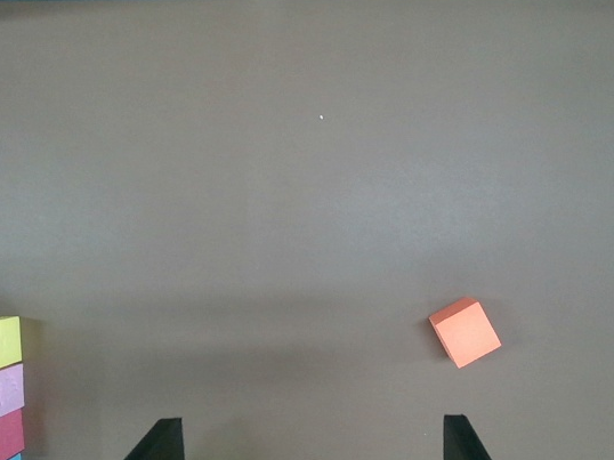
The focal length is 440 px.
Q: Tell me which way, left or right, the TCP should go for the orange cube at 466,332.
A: right
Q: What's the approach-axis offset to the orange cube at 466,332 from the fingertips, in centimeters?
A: 36.8cm
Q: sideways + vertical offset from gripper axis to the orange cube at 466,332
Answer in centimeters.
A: right by 16.5cm, down by 6.8cm
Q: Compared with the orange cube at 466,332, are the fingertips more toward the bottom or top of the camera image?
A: bottom
